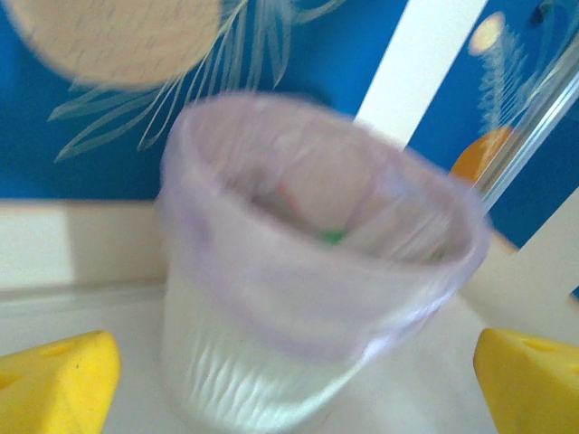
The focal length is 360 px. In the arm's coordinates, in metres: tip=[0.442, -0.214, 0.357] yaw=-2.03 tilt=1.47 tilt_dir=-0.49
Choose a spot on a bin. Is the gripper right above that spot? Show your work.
Bin: pixel (298, 298)
Where the gripper would land: below the picture
Offset right in the picture ≈ 0.026 m
Offset up in the picture ≈ 0.091 m
Picture right, in the arm's axes = (cos(yaw), sin(yaw)) = (cos(-2.03), sin(-2.03)) = (-0.443, -0.896)
Picture up, in the arm's axes = (-sin(yaw), cos(yaw)) = (0.896, -0.443)
Move = offset right × picture right + offset up × picture up = 0.026 × (-0.443, -0.896) + 0.091 × (0.896, -0.443) = (0.070, -0.064) m
New position = tip + move = (0.442, -0.214) + (0.070, -0.064) = (0.512, -0.278) m
Distance to move = √(0.070² + (-0.064)²) = 0.095 m
Lined up (within 0.02 m)? 0.095 ≥ 0.02, so no
